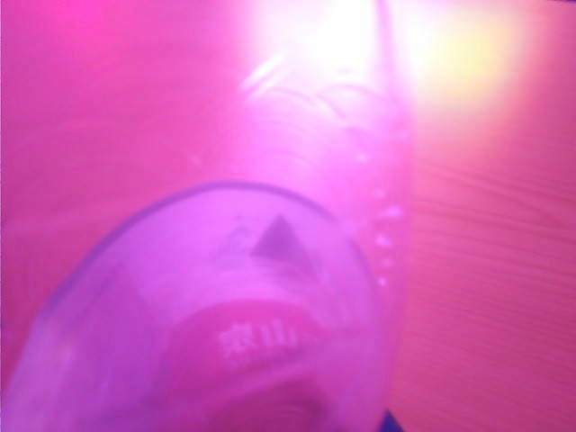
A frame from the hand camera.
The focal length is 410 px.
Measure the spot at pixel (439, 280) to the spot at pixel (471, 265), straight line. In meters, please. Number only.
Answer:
0.023
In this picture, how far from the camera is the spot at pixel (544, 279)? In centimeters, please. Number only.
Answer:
22.8
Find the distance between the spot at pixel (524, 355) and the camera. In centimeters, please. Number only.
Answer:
19.7
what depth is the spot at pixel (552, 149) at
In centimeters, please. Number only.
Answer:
31.1
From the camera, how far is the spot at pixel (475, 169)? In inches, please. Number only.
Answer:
11.7
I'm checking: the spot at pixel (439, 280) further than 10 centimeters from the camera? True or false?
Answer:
True
